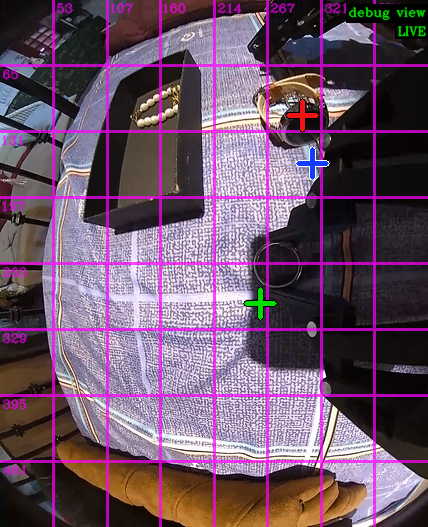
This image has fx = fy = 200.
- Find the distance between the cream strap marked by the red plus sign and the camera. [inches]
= 4.0
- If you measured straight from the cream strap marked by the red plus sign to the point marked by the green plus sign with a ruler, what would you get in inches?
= 5.2
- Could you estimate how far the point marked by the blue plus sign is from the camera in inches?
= 5.0
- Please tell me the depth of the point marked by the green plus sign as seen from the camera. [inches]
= 5.2
